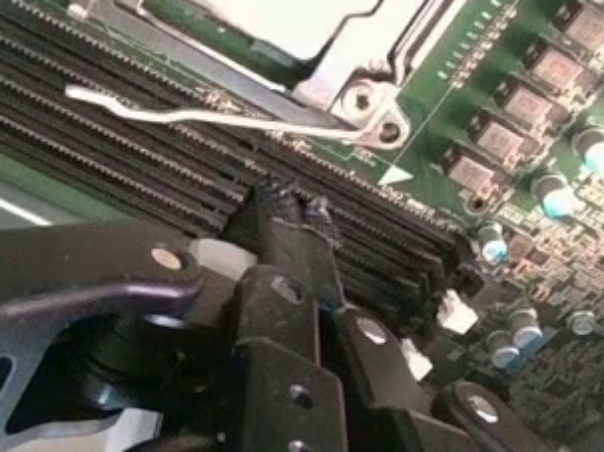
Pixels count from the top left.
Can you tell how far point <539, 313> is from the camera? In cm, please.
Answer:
Its depth is about 23.3 cm.
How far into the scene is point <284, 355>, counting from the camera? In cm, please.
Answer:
9.8 cm.
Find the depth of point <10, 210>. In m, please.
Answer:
Its depth is about 0.202 m.
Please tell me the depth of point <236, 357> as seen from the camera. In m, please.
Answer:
Approximately 0.098 m.
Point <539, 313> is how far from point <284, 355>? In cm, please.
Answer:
~15.3 cm
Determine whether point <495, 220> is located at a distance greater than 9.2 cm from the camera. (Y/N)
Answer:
Y
